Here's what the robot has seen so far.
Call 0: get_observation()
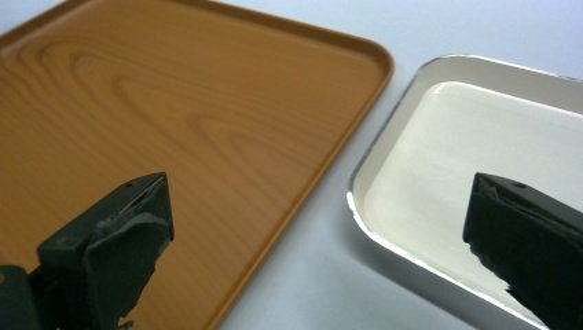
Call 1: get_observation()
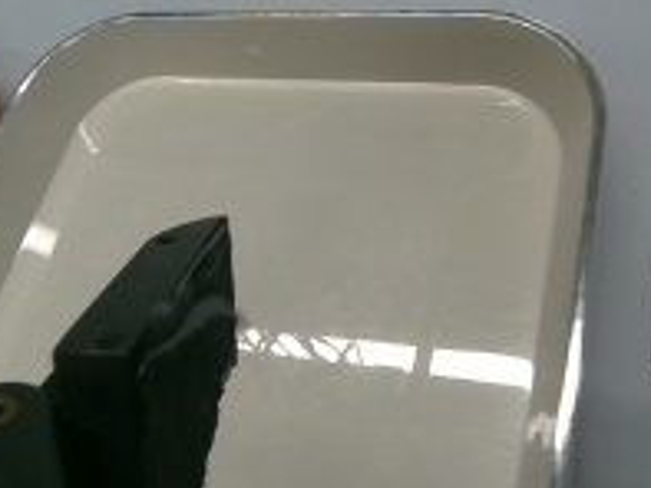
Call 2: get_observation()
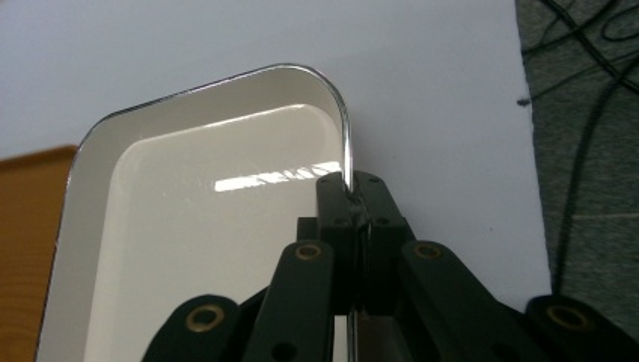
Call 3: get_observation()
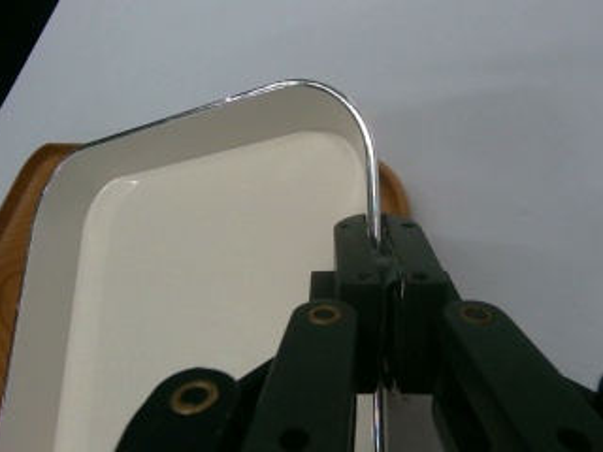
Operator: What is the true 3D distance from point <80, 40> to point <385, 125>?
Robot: roughly 417 millimeters
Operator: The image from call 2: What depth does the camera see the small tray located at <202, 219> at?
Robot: roughly 153 millimeters
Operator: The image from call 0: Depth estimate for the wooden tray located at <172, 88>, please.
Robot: roughly 241 millimeters
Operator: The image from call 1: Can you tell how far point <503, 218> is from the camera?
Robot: roughly 156 millimeters
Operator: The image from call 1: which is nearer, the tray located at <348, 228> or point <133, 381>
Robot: point <133, 381>
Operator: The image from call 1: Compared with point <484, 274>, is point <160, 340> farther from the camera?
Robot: no
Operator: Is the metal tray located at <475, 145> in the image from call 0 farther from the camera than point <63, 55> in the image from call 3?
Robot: no
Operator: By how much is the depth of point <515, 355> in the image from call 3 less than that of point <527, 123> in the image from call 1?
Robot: 106 millimeters
